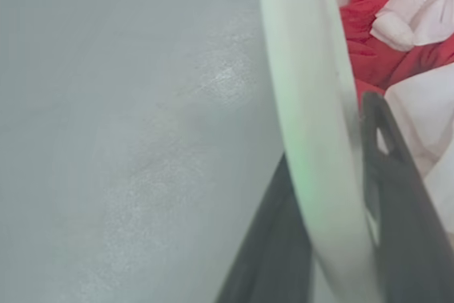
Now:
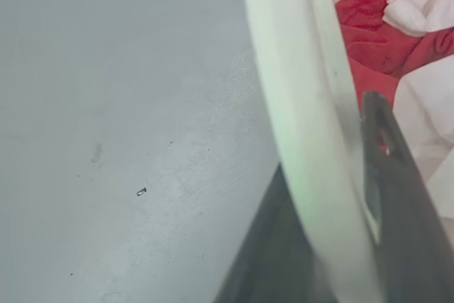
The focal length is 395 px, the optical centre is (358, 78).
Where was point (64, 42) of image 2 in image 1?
out of view
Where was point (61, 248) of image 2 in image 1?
out of view
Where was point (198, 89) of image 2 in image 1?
[57, 245]
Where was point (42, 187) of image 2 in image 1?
out of view
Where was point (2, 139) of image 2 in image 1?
out of view
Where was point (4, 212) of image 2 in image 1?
out of view
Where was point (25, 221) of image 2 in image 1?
out of view
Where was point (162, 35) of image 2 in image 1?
out of view
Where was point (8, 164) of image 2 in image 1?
out of view
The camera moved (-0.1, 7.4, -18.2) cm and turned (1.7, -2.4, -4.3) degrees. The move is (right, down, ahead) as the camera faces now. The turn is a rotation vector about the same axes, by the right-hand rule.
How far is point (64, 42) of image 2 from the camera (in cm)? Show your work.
In image 1: out of view, so can't triangulate
Depth by eye: about 38.2 cm
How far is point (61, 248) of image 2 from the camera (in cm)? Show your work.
In image 1: out of view, so can't triangulate
Depth by eye: about 37.3 cm
